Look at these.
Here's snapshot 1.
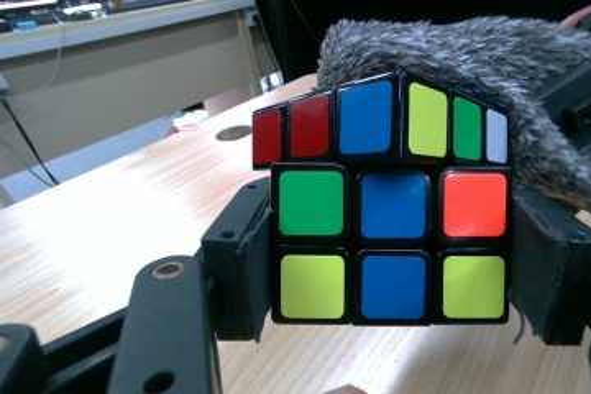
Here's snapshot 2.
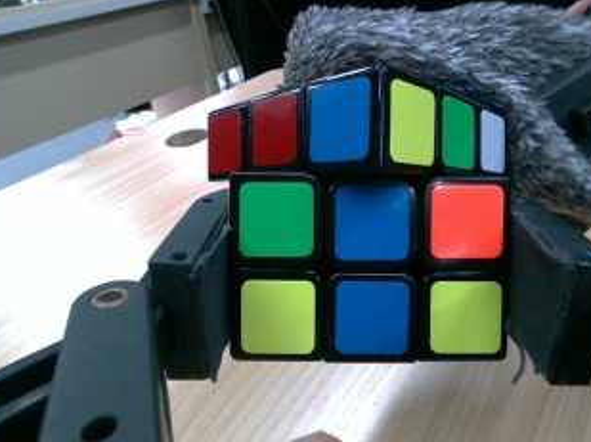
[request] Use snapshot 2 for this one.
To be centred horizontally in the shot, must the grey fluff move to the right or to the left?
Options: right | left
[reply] left
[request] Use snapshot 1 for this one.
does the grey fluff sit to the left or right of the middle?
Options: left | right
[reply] right
